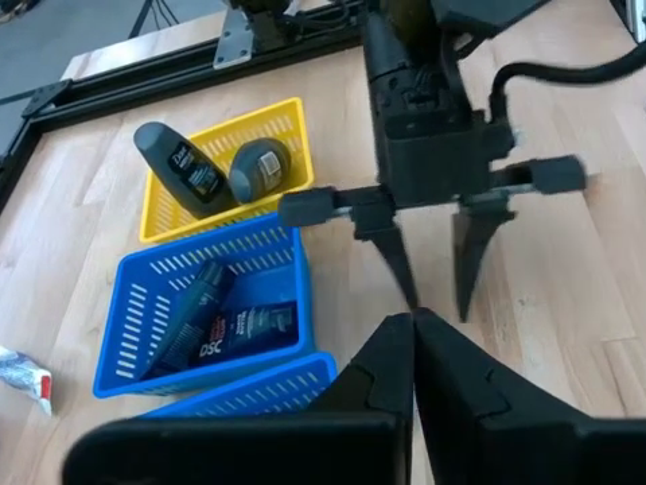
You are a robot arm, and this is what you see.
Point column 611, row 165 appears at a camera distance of 12.4 inches.
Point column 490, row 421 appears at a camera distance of 2.2 inches.
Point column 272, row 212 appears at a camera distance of 13.1 inches.
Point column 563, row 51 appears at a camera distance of 15.5 inches.
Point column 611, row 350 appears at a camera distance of 9.9 inches.
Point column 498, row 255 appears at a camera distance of 12.2 inches.
